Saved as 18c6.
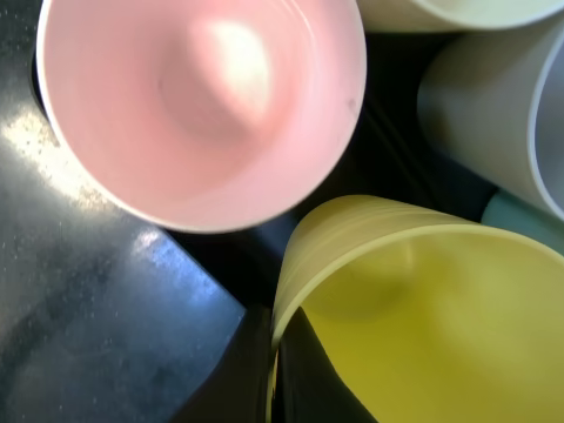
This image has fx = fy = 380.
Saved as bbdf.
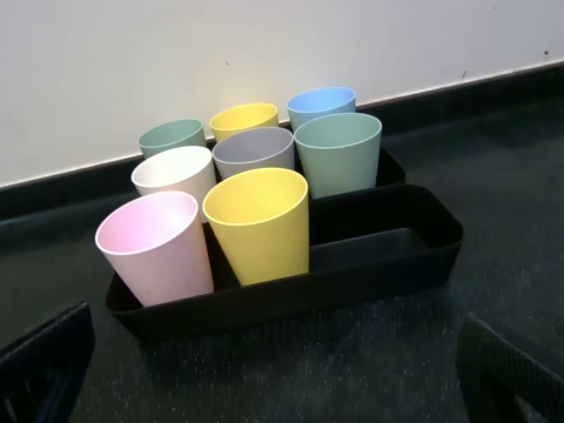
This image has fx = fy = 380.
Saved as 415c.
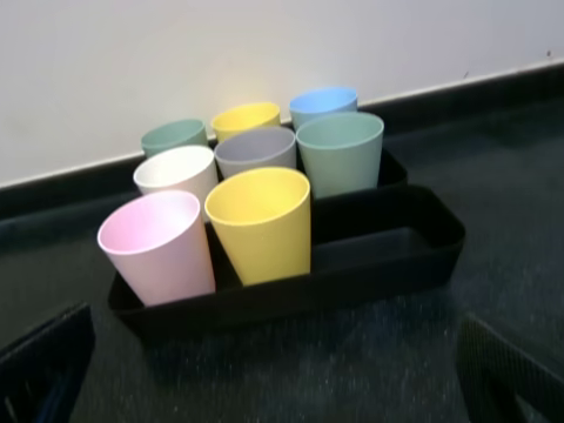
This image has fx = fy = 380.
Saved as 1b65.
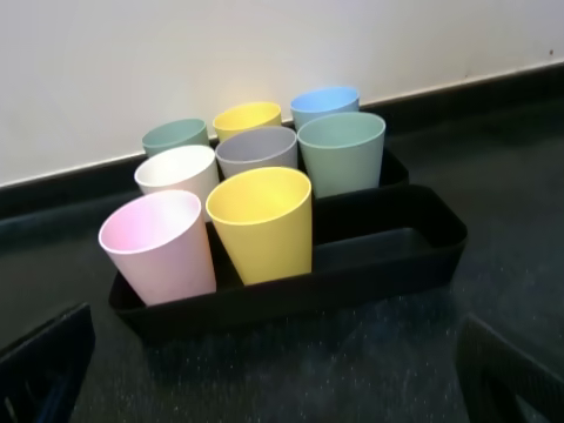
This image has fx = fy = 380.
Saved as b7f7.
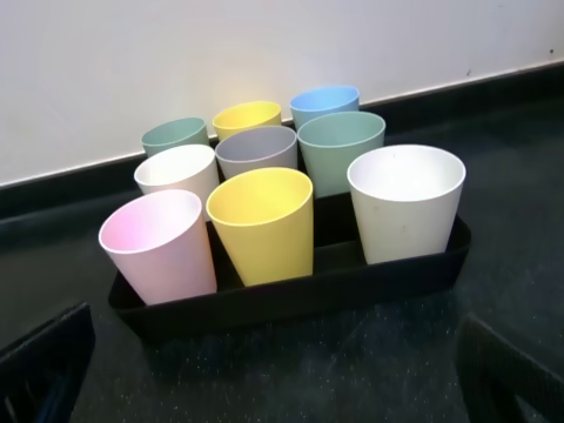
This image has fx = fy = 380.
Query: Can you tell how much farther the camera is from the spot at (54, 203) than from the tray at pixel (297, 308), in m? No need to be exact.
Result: about 0.23 metres
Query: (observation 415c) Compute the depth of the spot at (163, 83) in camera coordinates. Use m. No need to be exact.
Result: about 0.47 metres
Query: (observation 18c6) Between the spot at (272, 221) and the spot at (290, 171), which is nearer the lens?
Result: the spot at (290, 171)
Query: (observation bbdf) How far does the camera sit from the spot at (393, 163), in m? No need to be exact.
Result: about 0.38 metres
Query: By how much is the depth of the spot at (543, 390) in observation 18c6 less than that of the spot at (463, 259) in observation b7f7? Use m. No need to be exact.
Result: 0.17 metres
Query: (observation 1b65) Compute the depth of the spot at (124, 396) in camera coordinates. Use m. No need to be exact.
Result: about 0.25 metres
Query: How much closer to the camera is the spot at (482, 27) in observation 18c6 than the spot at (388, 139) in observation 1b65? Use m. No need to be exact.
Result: 0.43 metres
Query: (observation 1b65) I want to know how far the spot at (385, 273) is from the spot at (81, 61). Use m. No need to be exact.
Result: about 0.43 metres
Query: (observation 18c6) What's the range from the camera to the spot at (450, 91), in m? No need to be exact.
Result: about 0.15 metres
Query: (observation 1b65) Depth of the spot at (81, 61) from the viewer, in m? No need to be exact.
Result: about 0.45 metres
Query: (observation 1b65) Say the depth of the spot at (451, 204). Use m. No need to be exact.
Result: about 0.38 metres
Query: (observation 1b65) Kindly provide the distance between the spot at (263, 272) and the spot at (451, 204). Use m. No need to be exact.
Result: about 0.21 metres
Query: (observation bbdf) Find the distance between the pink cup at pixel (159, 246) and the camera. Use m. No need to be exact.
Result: about 0.24 metres
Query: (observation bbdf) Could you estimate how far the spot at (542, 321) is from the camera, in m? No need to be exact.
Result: about 0.25 metres
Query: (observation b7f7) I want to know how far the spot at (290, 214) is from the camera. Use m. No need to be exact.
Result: about 0.25 metres
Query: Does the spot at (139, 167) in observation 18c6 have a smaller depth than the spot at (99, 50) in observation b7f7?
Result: yes
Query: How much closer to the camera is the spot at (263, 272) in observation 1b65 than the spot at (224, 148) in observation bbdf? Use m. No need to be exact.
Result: 0.10 metres
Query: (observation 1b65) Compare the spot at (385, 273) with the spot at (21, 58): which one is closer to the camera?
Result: the spot at (385, 273)
